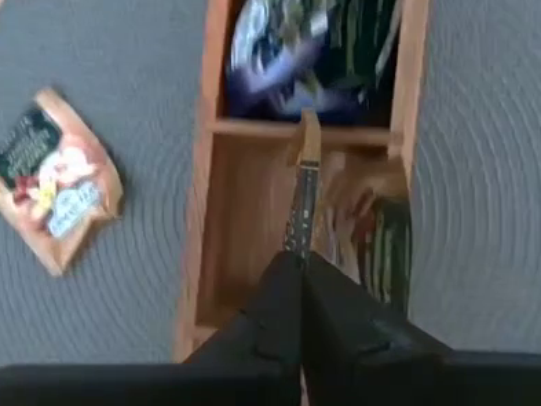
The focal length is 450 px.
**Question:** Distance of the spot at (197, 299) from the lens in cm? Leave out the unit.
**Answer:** 16.7

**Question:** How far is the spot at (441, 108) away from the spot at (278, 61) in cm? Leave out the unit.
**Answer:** 9.1

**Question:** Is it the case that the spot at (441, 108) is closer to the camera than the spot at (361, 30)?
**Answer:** No

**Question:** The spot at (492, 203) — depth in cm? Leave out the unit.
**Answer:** 19.5

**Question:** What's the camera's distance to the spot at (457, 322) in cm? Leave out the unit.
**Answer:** 19.7

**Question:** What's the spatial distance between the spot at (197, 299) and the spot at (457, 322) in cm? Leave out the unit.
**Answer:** 11.4

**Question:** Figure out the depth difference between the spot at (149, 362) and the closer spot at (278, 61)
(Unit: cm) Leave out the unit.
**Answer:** 7.8

